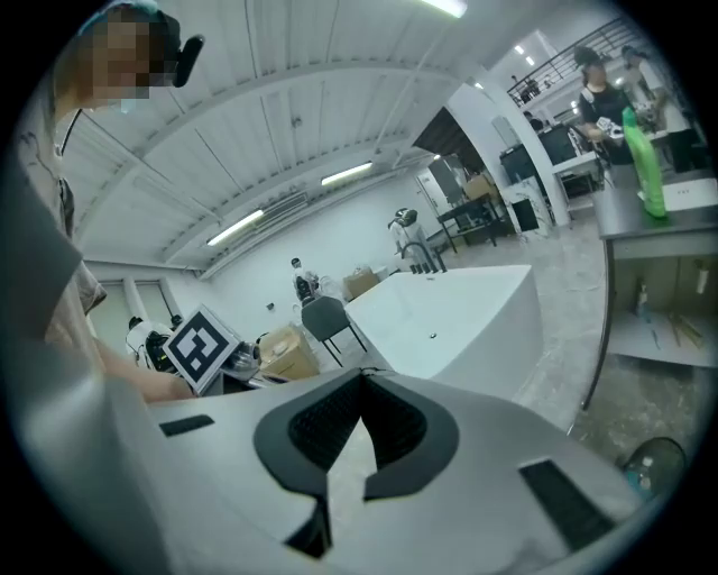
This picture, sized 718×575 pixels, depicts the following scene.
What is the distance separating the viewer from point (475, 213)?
2.75 m

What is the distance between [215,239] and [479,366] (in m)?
3.77

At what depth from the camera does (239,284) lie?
3.69m

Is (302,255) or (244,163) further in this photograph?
(302,255)

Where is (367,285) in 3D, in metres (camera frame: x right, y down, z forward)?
(0.157, 0.012, 3.668)

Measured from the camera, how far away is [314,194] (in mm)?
3813

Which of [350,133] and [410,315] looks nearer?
[410,315]

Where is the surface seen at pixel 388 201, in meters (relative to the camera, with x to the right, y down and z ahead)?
(0.793, -2.326, 4.398)

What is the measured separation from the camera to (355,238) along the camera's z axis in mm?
4231

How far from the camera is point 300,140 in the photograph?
1968 millimetres

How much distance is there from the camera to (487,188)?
2.26 meters

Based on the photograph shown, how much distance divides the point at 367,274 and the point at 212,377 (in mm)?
3551

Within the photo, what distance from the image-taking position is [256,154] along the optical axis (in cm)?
175.1

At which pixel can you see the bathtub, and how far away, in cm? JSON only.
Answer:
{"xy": [449, 320], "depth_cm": 116.7}

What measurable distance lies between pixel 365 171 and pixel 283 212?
2.25 m

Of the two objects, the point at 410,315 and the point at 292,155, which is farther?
the point at 292,155

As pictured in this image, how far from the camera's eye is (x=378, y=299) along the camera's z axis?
1.76 metres

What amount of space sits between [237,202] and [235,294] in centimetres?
238.5
